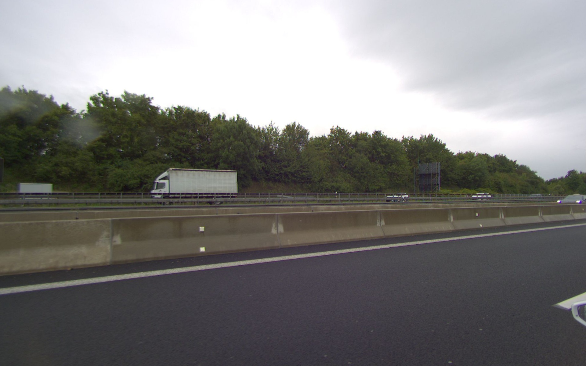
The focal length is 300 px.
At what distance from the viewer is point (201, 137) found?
44628 mm

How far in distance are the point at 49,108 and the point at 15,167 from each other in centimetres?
789

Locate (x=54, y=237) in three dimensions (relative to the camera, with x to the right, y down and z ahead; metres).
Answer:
(-4.22, 0.88, 5.26)

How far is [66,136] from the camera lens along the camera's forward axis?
1418 inches

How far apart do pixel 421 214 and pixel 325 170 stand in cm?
4595

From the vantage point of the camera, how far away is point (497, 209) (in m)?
12.7

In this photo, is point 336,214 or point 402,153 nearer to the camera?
point 336,214

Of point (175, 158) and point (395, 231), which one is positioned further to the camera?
point (175, 158)

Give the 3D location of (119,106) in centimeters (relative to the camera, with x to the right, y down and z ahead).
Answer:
(-2446, -1046, 4171)

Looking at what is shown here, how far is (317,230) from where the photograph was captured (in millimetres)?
8026

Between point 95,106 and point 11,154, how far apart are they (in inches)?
402

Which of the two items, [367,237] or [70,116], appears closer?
[367,237]

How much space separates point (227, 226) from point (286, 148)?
4372cm

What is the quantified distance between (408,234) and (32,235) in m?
9.11

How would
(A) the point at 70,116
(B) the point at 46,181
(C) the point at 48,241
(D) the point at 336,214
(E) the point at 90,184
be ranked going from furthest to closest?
(A) the point at 70,116 → (E) the point at 90,184 → (B) the point at 46,181 → (D) the point at 336,214 → (C) the point at 48,241

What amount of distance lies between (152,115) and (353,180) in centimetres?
3518

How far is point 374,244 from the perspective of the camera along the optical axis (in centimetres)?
770

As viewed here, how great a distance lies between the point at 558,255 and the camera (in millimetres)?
6783

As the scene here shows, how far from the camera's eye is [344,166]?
58740mm

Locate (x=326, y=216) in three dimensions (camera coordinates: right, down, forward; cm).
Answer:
(86, 81, 823)

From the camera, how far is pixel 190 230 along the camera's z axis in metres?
6.43

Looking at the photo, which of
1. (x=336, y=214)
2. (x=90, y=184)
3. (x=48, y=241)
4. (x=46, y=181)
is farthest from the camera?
(x=90, y=184)

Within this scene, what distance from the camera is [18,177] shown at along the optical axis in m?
34.0
